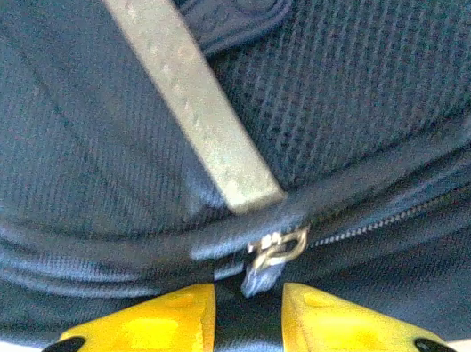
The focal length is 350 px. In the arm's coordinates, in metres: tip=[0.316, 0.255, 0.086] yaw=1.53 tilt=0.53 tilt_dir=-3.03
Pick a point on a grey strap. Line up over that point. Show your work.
Grey strap: at (183, 78)
Going straight down, the gripper lands at: (250, 297)
Offset right in the picture: about -0.011 m
Offset up in the picture: about 0.052 m
Picture right, in the arm's axes = (cos(yaw), sin(yaw)) = (cos(1.53), sin(1.53)) = (0.041, 0.999)
Picture up, in the arm's axes = (-sin(yaw), cos(yaw)) = (-0.999, 0.041)
Move = offset right * picture right + offset up * picture up = -0.011 * (0.041, 0.999) + 0.052 * (-0.999, 0.041) = (-0.052, -0.009) m
Target = tip + move = (0.316, 0.255) + (-0.052, -0.009) = (0.264, 0.246) m
Distance to move = sqrt((-0.052)^2 + (-0.009)^2) = 0.053 m
Lined up before the move (within 0.02 m)? 0.053 >= 0.02, so no
